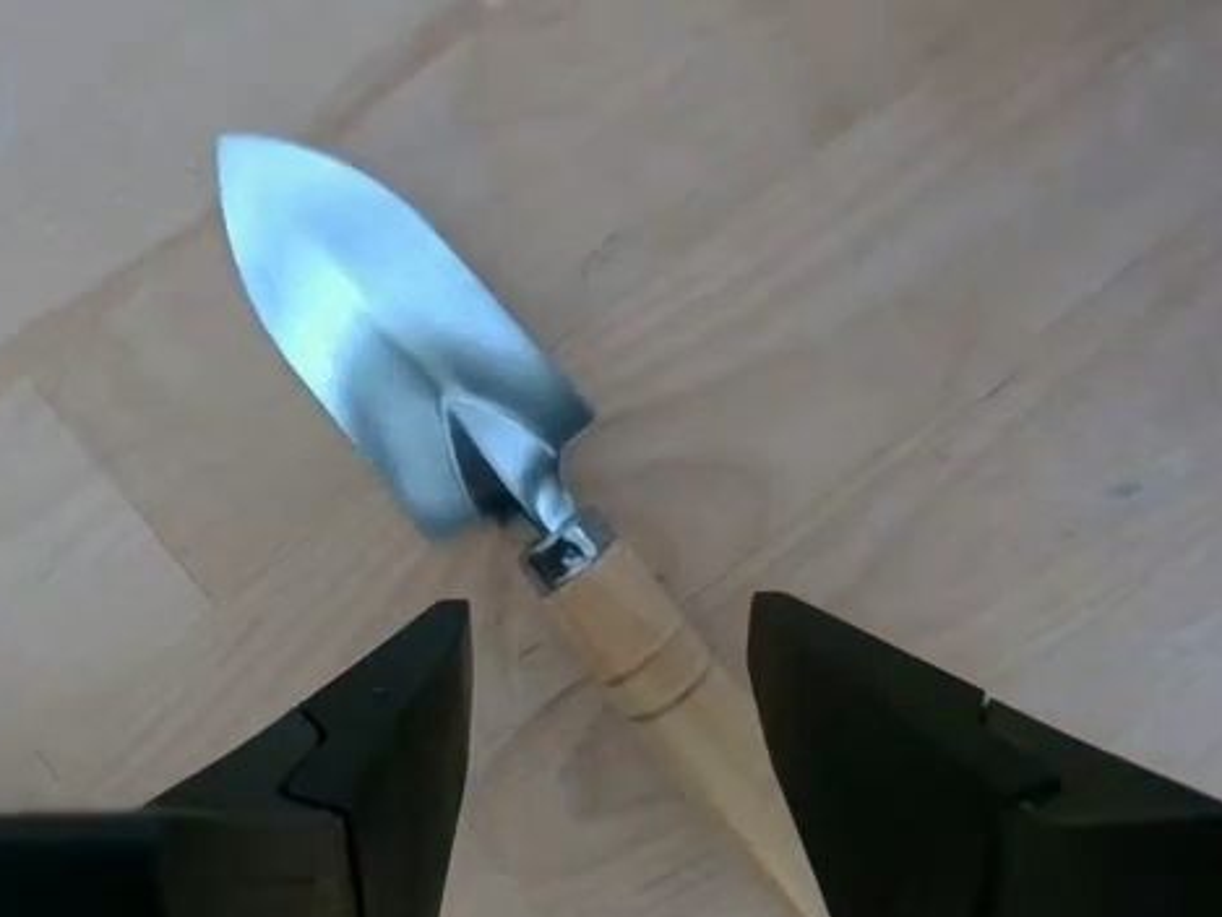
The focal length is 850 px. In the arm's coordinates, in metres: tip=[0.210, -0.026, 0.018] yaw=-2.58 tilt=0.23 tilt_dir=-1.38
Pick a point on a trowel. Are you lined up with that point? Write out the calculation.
Trowel: pixel (465, 483)
Spot straight below the gripper: (590, 601)
Gap right in the image ≈ -0.018 m
Gap up in the image ≈ 0.017 m
Image right, in the arm's axes = (cos(yaw), sin(yaw)) = (cos(-2.58), sin(-2.58)) = (-0.846, -0.533)
Image up, in the arm's axes = (-sin(yaw), cos(yaw)) = (0.533, -0.846)
Move = gap right × image right + gap up × image up = -0.018 × (-0.846, -0.533) + 0.017 × (0.533, -0.846) = (0.024, -0.005) m
Goal = tip + move = (0.210, -0.026) + (0.024, -0.005) = (0.234, -0.031) m
Length of the move = √(0.024² + (-0.005)²) = 0.025 m
Lined up (within 0.02 m)? 0.025 ≥ 0.02, so no
